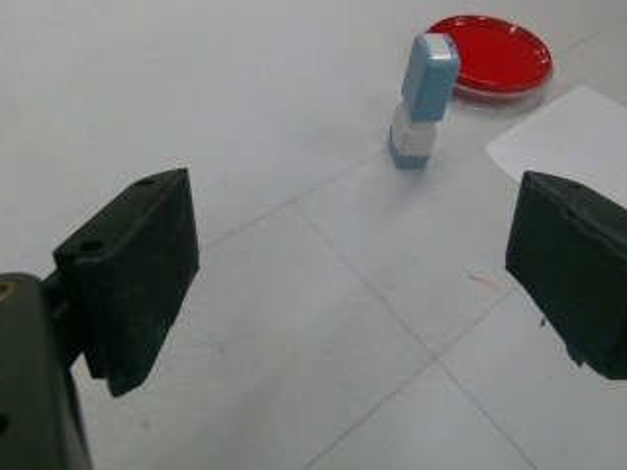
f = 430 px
The distance between the lens and the small blue-and-white stamp at (420, 100) is 0.176 m.
Comparing pixel (89, 412) and pixel (600, 282), the smaller distance from the camera belongs to pixel (600, 282).
A string stretched from pixel (414, 226) to pixel (28, 388) would measure 0.160 m.
